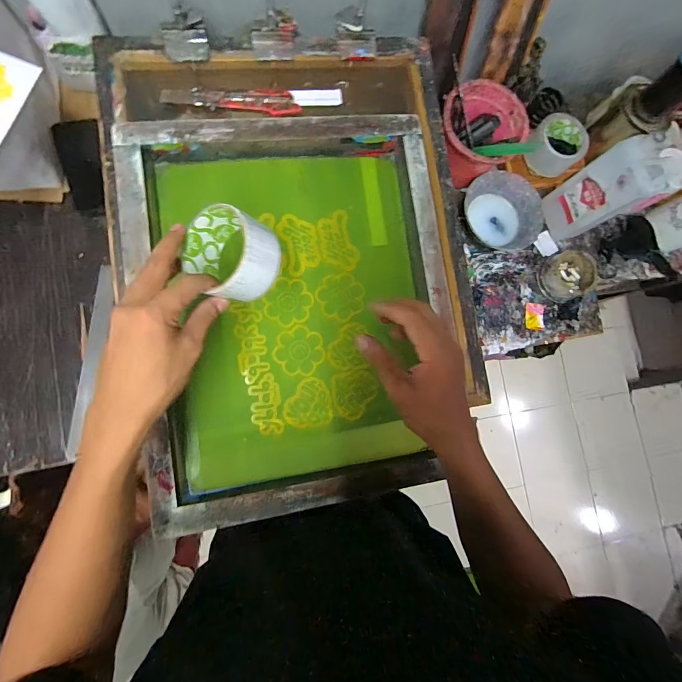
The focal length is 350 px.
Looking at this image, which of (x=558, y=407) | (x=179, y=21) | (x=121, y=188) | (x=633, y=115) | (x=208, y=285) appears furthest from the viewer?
(x=558, y=407)

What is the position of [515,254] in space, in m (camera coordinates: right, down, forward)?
(0.361, -0.179, 0.718)

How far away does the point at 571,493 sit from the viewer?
1.550 metres

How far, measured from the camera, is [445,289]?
0.481 metres

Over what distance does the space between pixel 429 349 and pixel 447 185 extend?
1.189 feet

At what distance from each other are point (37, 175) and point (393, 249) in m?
0.583

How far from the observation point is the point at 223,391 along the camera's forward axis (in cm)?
46.3

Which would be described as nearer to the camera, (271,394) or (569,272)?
(271,394)

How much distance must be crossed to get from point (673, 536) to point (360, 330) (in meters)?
1.872

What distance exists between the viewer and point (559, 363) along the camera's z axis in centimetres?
152.4

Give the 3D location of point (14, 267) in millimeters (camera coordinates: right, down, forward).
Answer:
(-557, -125, 592)

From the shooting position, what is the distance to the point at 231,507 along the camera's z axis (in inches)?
16.26

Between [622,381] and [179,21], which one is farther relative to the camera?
[622,381]

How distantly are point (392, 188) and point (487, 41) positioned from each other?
1.327ft

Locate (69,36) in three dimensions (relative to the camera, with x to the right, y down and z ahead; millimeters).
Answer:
(-416, -467, 531)

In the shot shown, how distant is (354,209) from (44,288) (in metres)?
0.545

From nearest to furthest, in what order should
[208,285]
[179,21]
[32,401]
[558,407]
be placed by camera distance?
[208,285], [179,21], [32,401], [558,407]

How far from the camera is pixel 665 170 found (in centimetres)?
54.7

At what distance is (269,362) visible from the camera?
1.570ft

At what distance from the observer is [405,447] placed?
444mm

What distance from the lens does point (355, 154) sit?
0.532 m

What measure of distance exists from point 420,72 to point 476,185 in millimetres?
218
